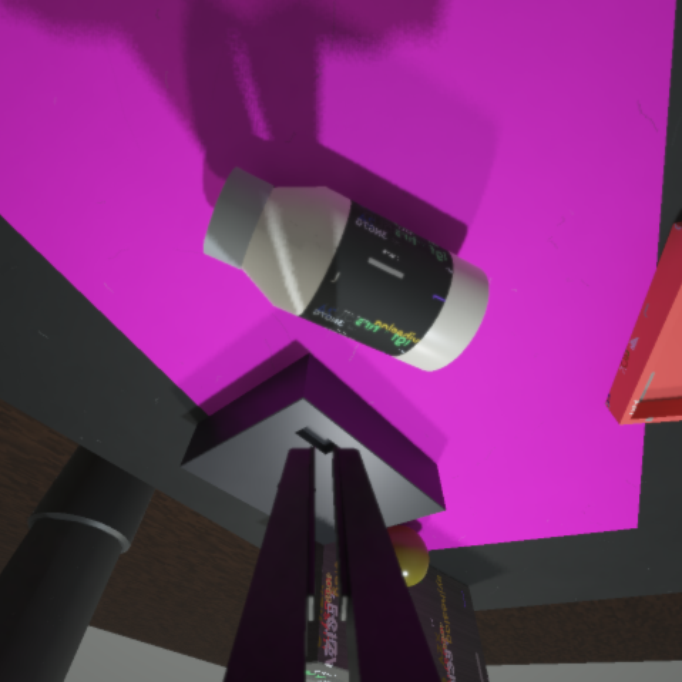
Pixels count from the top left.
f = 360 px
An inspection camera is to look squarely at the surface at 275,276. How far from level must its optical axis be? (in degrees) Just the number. 62
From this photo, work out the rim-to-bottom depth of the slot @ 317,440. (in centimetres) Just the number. 0.5
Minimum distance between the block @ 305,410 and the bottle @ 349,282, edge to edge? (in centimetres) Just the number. 3.9
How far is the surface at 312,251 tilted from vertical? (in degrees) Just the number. 62
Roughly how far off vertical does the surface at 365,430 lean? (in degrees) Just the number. 0
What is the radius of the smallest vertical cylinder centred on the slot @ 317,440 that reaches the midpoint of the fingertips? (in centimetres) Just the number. 6.7
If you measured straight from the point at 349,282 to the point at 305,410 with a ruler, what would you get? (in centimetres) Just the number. 7.9
